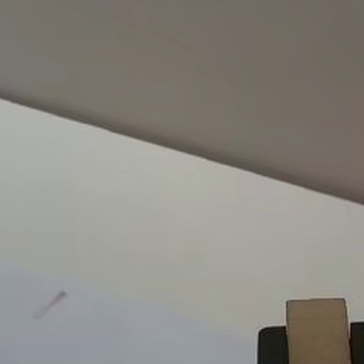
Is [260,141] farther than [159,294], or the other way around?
[260,141]

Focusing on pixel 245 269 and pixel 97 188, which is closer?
pixel 245 269

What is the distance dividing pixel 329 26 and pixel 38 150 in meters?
0.214

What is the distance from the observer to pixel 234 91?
419mm

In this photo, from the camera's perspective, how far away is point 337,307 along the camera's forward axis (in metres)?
0.158

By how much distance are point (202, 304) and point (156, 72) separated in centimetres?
18.1

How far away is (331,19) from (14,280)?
0.237m

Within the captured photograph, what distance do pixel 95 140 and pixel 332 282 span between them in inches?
8.01

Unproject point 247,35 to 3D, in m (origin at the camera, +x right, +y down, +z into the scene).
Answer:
(0.043, -0.095, 0.393)

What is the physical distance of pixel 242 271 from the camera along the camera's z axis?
1.156 feet

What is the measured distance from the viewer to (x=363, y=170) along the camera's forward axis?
0.407 m

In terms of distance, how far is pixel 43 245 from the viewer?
36.9 centimetres

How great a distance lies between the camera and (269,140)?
0.426 m

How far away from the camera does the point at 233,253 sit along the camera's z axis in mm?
363

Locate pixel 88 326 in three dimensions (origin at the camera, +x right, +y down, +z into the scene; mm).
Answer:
(-47, 75, 325)

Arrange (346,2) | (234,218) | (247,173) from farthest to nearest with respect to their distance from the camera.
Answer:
(247,173)
(234,218)
(346,2)

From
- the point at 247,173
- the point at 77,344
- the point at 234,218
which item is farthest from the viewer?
the point at 247,173

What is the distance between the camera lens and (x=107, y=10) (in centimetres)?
43.0

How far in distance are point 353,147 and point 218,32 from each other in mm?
119

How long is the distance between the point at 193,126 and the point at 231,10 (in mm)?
95

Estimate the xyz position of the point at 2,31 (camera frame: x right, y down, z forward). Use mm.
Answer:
(-129, -111, 479)

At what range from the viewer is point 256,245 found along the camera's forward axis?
368mm

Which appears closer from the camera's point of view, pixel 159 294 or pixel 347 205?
pixel 159 294
